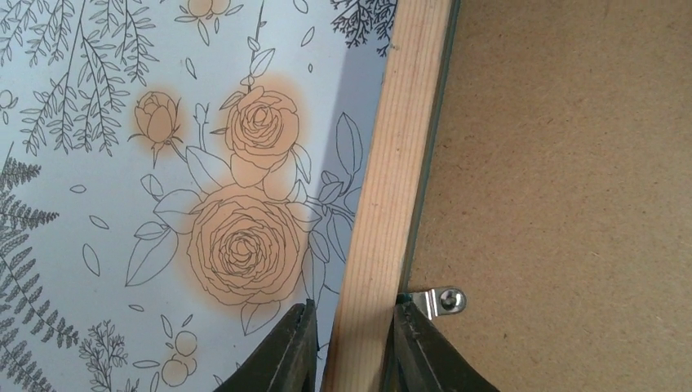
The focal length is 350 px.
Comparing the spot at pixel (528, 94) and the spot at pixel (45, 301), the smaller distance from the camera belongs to the spot at pixel (528, 94).
